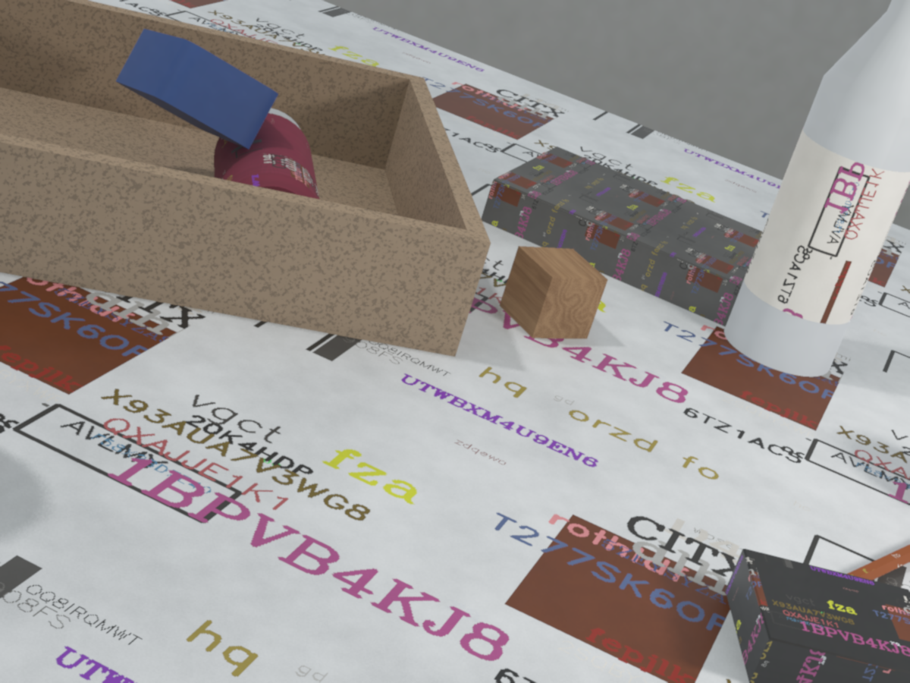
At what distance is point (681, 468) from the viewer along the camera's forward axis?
88.9 cm

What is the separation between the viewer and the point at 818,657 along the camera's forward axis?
27.94 inches

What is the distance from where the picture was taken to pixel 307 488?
29.94 inches

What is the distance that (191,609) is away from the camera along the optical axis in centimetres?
65.2

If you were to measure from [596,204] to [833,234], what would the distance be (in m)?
0.199

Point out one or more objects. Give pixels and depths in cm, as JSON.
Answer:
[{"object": "book", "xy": [626, 230], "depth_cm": 112.3}, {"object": "block", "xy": [553, 293], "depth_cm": 98.1}]

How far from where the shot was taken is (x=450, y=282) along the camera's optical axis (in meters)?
0.914

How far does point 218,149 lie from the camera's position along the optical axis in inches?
40.00

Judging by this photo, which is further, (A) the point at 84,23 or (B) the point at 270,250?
(A) the point at 84,23

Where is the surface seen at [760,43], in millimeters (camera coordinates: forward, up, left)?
(3910, 733, -754)

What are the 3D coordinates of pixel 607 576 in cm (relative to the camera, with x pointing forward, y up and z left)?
(76.5, -11.3, -7.3)

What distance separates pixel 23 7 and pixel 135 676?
0.628m

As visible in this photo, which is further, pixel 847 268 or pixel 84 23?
pixel 84 23

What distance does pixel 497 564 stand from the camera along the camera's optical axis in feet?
2.453

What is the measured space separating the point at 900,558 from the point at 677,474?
0.415ft

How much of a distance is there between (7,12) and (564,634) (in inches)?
24.87

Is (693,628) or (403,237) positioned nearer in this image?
(693,628)

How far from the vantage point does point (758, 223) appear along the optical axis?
4.378ft
